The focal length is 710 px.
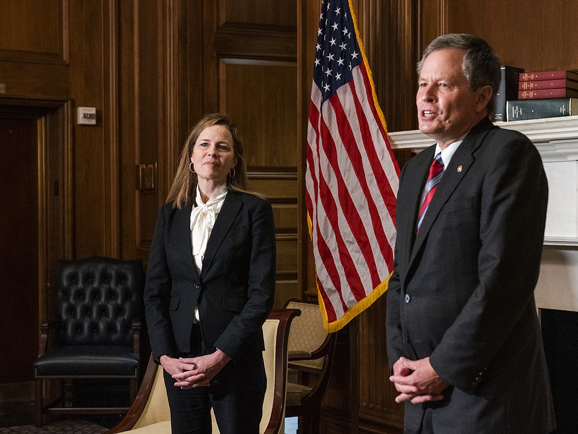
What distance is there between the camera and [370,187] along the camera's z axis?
374 cm

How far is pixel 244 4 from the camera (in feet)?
19.0

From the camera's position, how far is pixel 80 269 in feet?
17.8

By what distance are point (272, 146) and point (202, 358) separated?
13.0 feet

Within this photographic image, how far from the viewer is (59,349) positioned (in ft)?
16.5

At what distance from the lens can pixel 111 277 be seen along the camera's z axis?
5.40 meters

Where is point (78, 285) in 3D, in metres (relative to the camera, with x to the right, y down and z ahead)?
(-1.60, 0.52, 5.39)

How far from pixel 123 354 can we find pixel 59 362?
0.42 meters

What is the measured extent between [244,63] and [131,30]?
3.26ft

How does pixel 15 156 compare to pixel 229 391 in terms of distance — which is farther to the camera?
pixel 15 156

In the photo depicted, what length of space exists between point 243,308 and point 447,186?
879 mm

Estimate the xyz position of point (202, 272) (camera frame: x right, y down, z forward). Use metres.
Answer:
(-0.28, 0.18, 2.27)

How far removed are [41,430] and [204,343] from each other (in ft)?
10.6

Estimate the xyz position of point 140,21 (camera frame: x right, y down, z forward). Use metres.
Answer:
(-1.23, -1.62, 5.88)

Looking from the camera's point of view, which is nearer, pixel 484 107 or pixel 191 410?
pixel 484 107

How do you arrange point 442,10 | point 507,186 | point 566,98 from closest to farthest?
point 507,186 → point 566,98 → point 442,10

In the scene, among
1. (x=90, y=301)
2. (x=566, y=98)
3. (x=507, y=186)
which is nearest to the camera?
(x=507, y=186)

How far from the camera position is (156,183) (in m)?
5.80

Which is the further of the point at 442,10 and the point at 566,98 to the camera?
the point at 442,10

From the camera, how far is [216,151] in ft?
7.72

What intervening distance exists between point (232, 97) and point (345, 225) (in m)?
2.38

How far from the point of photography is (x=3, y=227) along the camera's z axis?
5.70 m

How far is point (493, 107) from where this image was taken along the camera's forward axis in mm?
1809
